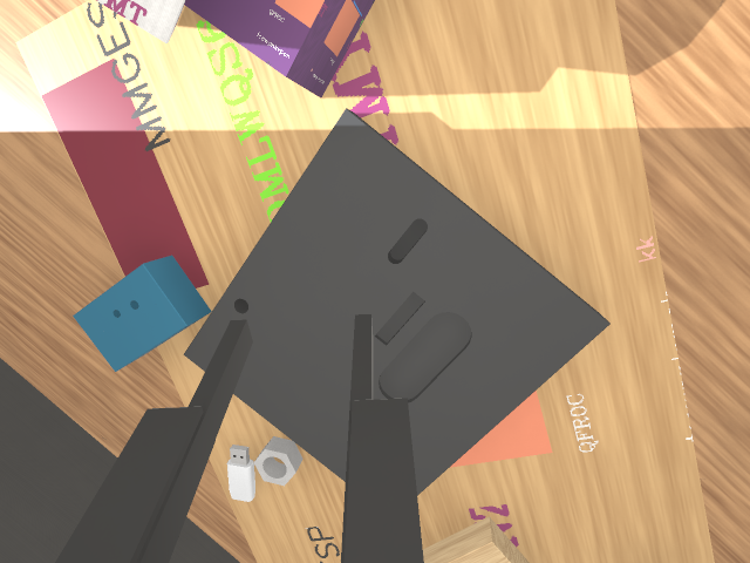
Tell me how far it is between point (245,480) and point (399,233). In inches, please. 8.1 inches
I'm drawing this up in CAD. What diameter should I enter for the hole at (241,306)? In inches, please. 0.4 inches
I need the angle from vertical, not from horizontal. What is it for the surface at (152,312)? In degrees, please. 90 deg
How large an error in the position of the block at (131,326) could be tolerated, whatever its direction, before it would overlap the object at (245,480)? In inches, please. 3.4 inches
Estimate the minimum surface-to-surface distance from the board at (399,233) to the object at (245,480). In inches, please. 1.6 inches
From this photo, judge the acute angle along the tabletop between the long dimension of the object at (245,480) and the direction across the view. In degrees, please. 89 deg
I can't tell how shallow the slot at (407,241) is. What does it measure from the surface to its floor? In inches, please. 0.4 inches
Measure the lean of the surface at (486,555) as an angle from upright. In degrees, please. 90 deg
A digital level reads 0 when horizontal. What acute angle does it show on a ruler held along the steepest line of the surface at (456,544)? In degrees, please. 90 deg
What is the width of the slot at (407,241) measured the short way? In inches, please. 0.3 inches
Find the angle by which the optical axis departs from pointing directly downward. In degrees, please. 18 deg
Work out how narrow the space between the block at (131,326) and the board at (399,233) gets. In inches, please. 0.2 inches
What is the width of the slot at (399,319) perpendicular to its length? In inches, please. 0.3 inches
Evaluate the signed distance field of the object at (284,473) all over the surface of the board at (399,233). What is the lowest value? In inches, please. 0.6 inches
